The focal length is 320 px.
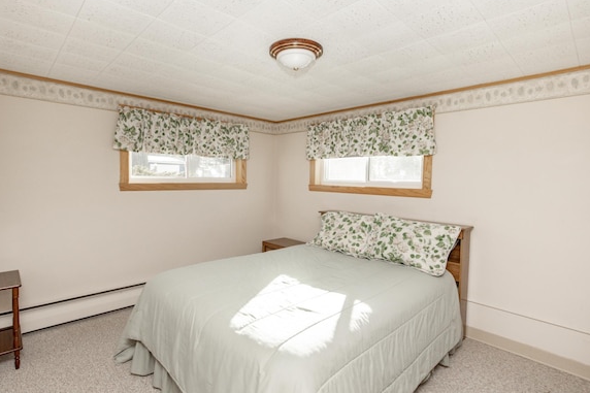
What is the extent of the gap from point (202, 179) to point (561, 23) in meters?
3.47

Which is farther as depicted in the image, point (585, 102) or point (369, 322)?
point (585, 102)

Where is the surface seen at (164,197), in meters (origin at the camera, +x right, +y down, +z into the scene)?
(-1.46, 0.01, 3.51)

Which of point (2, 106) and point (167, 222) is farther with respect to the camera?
point (167, 222)

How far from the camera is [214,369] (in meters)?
1.53

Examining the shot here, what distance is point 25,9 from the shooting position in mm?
1575

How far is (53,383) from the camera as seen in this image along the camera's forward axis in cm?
208

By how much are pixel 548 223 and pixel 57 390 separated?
12.0 feet

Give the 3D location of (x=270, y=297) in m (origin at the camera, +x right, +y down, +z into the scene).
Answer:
(-0.15, 0.63, 1.97)

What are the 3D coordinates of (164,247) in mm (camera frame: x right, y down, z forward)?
(-1477, 570, 3549)

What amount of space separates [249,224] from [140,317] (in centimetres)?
224

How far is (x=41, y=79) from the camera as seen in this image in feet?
8.69

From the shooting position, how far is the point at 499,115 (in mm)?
2676

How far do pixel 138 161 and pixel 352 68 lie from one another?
242 cm

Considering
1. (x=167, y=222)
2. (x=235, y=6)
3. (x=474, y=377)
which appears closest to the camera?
(x=235, y=6)

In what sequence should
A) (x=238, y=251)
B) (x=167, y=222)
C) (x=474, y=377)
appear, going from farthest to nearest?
(x=238, y=251)
(x=167, y=222)
(x=474, y=377)

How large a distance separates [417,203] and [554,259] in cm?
113

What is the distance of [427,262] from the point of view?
2.59 meters

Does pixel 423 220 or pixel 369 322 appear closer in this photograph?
pixel 369 322

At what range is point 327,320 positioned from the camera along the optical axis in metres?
1.67

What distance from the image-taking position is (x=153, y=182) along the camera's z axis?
11.5ft

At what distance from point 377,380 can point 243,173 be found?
311 cm

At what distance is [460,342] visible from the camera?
2.74 meters
